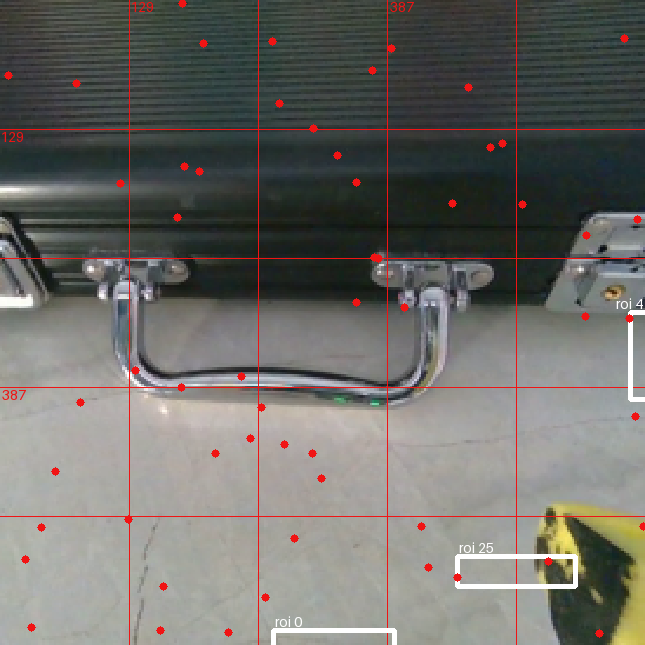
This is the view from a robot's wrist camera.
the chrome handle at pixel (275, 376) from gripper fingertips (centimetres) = 9
